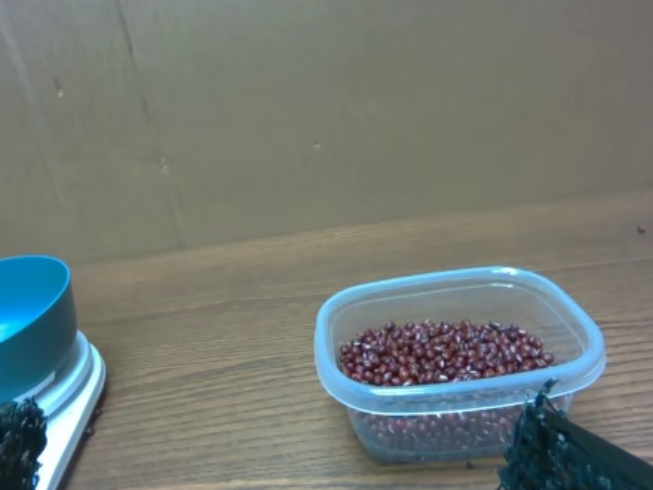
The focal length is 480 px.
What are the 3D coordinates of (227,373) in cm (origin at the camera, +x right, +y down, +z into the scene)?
(-8.2, 10.6, 39.1)

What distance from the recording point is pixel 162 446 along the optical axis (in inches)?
12.83

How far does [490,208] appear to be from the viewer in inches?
24.76

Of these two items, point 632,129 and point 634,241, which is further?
point 632,129

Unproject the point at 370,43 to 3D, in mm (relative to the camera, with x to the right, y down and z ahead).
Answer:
(47, -222, 542)

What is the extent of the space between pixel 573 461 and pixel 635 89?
633 millimetres

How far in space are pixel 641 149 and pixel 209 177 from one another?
52.7 cm

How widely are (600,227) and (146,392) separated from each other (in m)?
0.489

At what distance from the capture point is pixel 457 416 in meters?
0.264

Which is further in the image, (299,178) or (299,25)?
(299,178)

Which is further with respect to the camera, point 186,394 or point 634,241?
point 634,241

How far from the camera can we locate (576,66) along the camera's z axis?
570mm

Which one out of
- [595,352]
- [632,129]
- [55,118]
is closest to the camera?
[595,352]

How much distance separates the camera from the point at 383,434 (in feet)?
0.914

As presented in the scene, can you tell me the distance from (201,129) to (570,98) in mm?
432

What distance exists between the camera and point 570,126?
0.601 metres

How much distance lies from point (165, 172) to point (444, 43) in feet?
1.172

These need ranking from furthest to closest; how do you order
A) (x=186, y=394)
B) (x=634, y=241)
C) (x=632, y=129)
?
(x=632, y=129) > (x=634, y=241) > (x=186, y=394)

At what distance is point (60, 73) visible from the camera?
0.527 m

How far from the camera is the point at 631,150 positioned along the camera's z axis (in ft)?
2.030

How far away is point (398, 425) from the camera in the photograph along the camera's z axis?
0.884 ft

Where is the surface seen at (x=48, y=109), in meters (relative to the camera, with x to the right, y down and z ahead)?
(-0.330, -0.161, 0.542)

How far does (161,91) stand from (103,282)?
240mm
